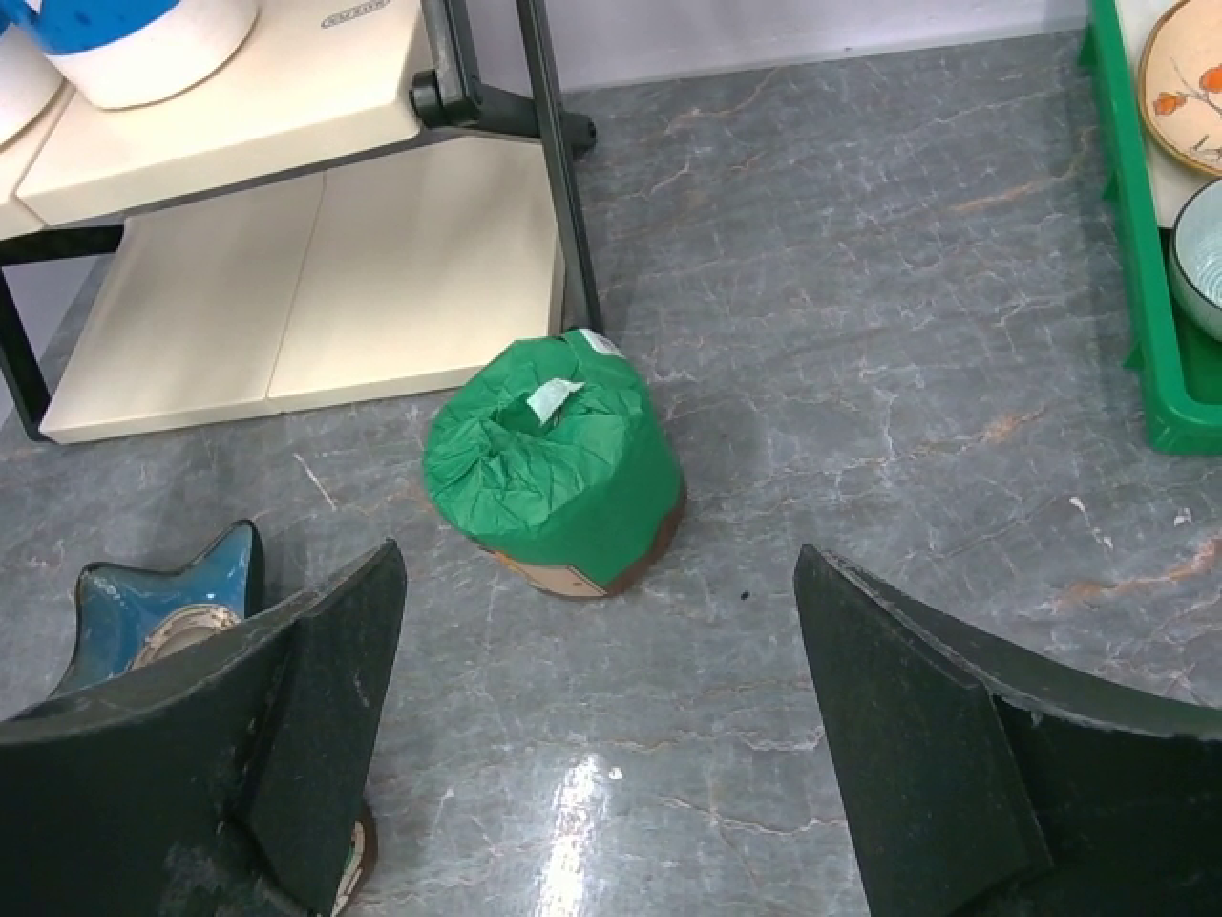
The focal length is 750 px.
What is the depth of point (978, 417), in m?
0.43
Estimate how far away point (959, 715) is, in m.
0.08
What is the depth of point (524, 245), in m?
0.56
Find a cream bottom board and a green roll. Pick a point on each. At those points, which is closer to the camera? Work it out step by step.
Cream bottom board: at (375, 277), depth ≈ 59.4 cm
Green roll: at (548, 459), depth ≈ 35.4 cm
Compare the depths: 35.4 < 59.4
Closer to the camera: green roll
